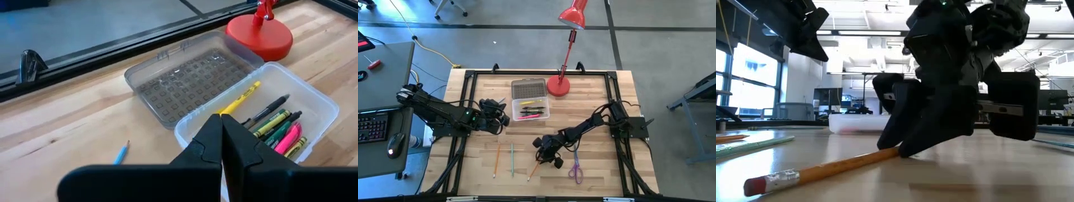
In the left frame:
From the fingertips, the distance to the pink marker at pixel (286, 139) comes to 8 in.
